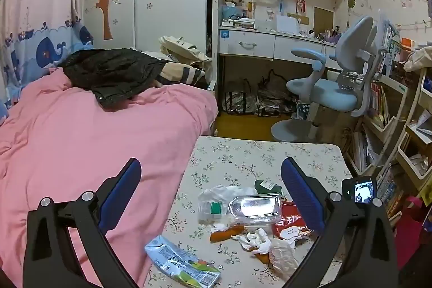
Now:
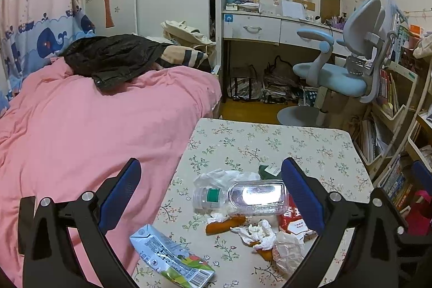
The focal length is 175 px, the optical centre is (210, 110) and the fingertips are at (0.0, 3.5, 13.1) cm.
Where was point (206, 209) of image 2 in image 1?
[209, 220]
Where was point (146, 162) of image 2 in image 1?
[151, 179]
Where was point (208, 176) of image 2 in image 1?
[211, 191]
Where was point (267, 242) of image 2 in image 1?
[264, 247]
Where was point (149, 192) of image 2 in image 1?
[157, 207]
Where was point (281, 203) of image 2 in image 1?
[276, 214]
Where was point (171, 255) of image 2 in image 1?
[182, 260]
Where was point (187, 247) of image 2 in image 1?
[194, 254]
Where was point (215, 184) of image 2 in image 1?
[217, 199]
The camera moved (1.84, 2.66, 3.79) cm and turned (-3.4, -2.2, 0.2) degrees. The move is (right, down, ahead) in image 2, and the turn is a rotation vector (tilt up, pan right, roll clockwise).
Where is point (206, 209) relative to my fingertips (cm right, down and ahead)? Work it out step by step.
In image 1: (209, 220)
Lens distortion: too large to triangulate
Depth by eye ≈ 26.7 cm
Right of the camera ≈ -0.7 cm
Down from the camera ≈ 16.9 cm
From the fingertips = (right, down, depth) - fingertips = (-0.7, 16.9, 26.7) - (0.0, 3.5, 13.1) = (-0.7, 13.4, 13.6) cm
Between the fingers? no
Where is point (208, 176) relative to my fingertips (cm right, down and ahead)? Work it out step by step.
In image 1: (211, 191)
Lens distortion: small
Corrected for the turn = (211, 191) rotated by (3.4, 2.2, -0.2) degrees = (218, 179)
Parallax in x = 218 - 208 = 10 px
Pixels from centre = 218 - 210 = 8 px
Depth = (focal length · move right - pixels from centre · move ahead) / parallax = (175 · 1.84 - 8 · 3.79) / 10 = (322 - 30.32) / 10 = 291.68 / 10 = 29.2 cm
Right of the camera ≈ -0.3 cm
Down from the camera ≈ 11.5 cm
From the fingertips = (right, down, depth) - fingertips = (-0.3, 11.5, 29.2) - (0.0, 3.5, 13.1) = (-0.3, 8.0, 16.1) cm
Between the fingers? no
